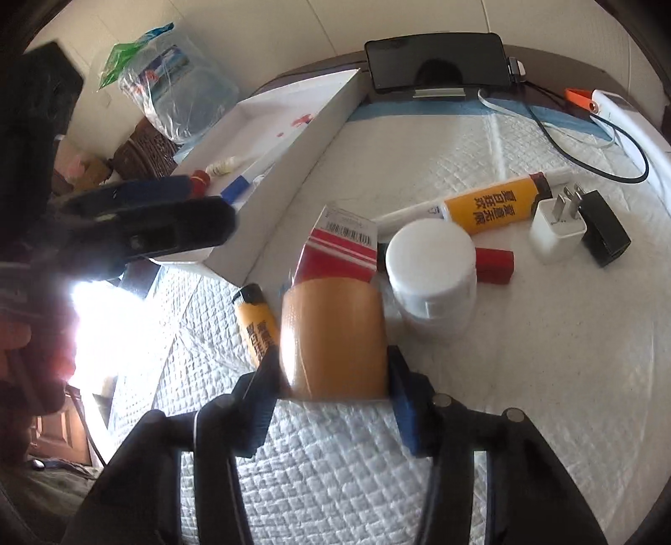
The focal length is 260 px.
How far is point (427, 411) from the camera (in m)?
0.073
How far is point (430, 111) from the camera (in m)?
0.206
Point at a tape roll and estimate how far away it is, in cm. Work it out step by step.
Position in the image: (331, 332)
Edges: (333, 278), (333, 400)
Span in the image = 400 - 278 = 122 px
Actual span ≈ 4.7 cm
Depth = focal length · actual span / span in the image = 260 · 4.7 / 122 = 10.0 cm
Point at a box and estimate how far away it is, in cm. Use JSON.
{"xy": [231, 135], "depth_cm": 37.3}
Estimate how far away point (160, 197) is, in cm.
14.1
